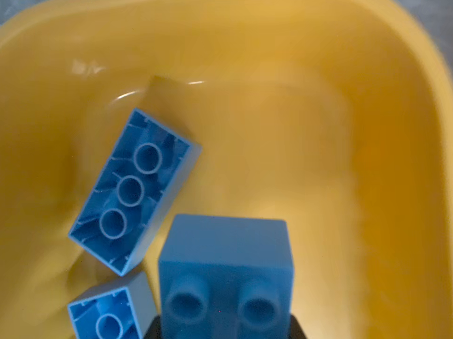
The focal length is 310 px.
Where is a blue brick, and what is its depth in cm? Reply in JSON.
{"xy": [224, 265], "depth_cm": 6.9}
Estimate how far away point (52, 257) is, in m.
0.145
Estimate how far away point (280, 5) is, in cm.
9.7
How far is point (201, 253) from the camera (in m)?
0.072
